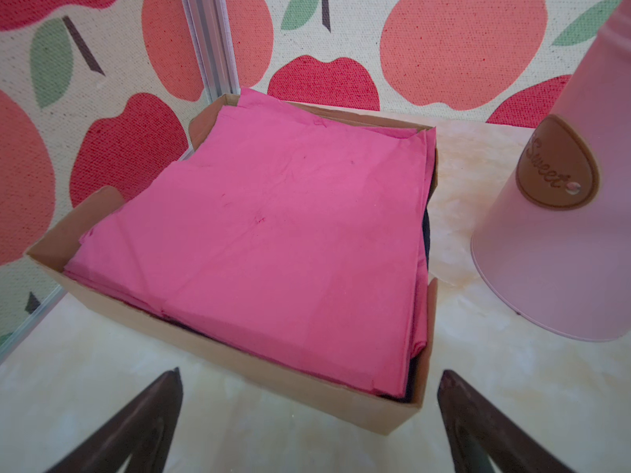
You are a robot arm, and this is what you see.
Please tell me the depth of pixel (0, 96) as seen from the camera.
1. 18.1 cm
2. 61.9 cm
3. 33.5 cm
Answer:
1
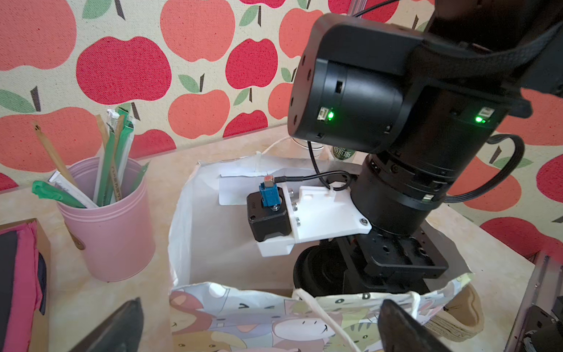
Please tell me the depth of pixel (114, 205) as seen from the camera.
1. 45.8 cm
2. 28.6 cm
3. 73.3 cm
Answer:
2
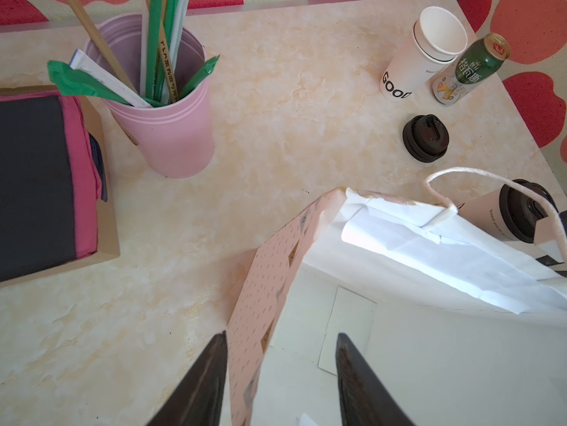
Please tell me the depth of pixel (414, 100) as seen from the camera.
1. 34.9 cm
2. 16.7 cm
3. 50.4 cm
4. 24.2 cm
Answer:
3
